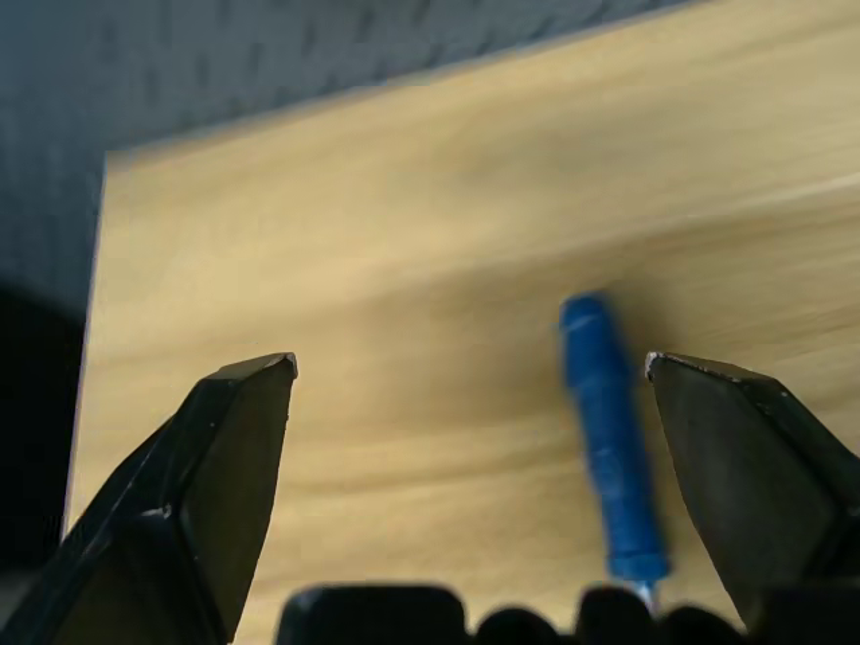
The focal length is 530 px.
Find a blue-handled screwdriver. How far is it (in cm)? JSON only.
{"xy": [598, 370], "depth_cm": 15.6}
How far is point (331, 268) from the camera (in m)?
0.21
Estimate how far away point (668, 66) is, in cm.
20.6
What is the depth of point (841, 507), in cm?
6.0
